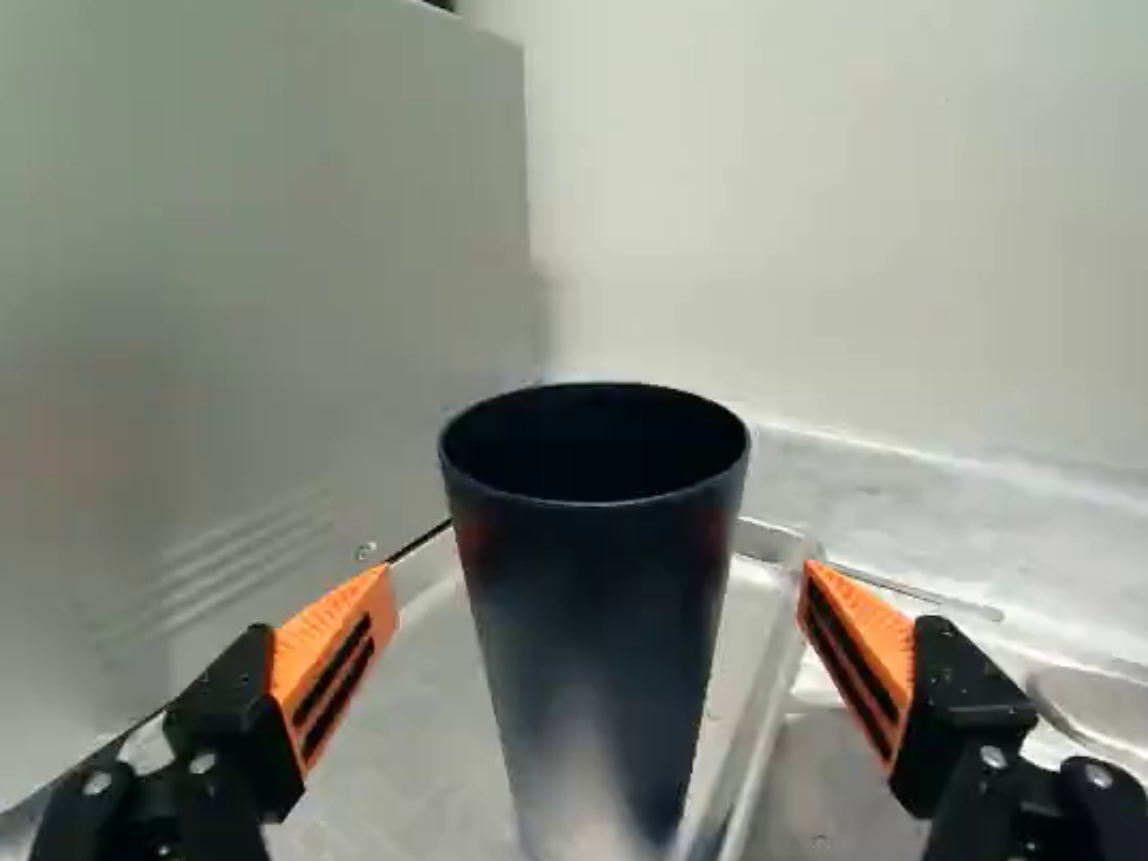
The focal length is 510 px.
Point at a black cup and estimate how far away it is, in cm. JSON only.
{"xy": [623, 580], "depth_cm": 11.9}
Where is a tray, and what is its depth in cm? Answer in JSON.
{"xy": [398, 857], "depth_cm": 20.0}
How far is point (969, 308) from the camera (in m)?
0.31
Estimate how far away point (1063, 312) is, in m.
0.29
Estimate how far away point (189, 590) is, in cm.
22.3
